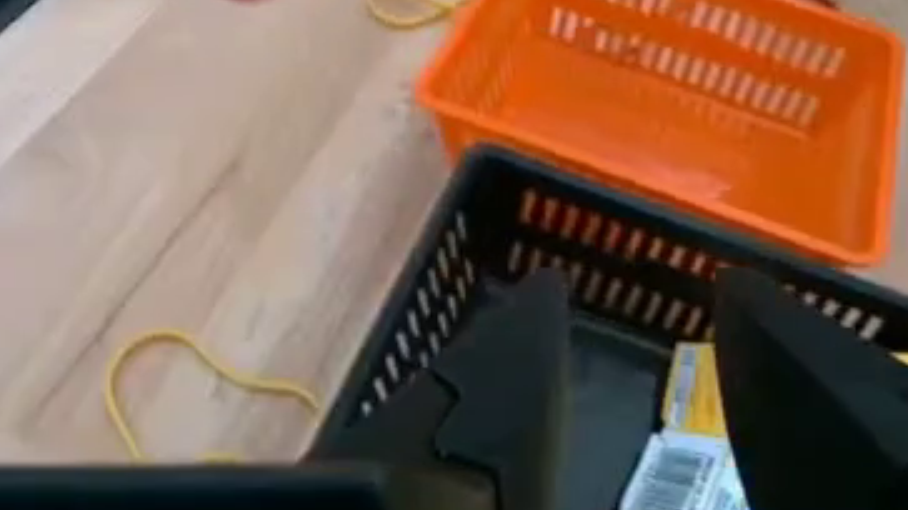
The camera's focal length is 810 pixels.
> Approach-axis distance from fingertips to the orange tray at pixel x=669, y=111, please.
Approximately 23.1 cm
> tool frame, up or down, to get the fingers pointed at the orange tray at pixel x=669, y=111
Down
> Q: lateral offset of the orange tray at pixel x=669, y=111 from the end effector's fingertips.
Right by 3.5 cm
